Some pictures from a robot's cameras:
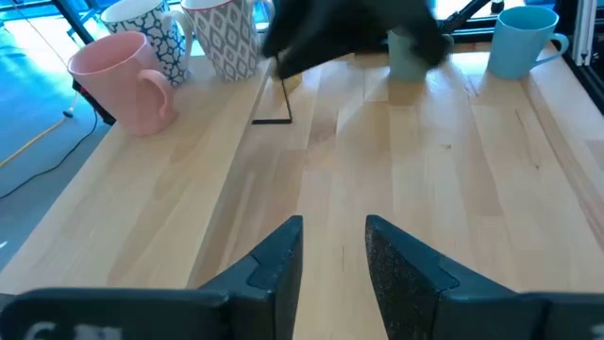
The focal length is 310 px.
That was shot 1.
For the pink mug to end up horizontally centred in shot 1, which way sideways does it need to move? right
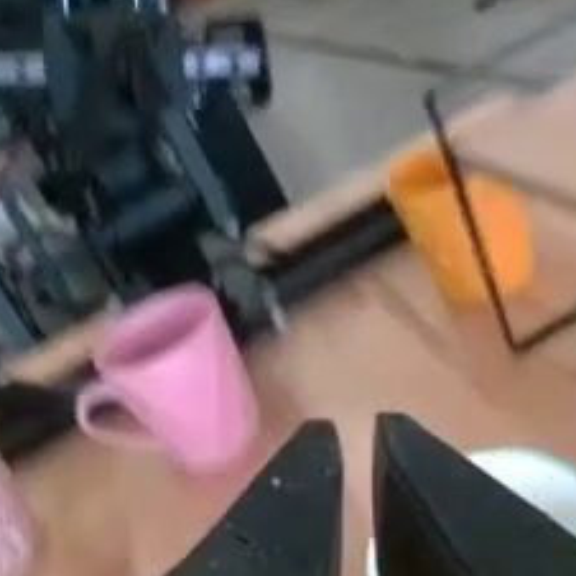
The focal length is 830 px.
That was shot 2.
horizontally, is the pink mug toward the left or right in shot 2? left
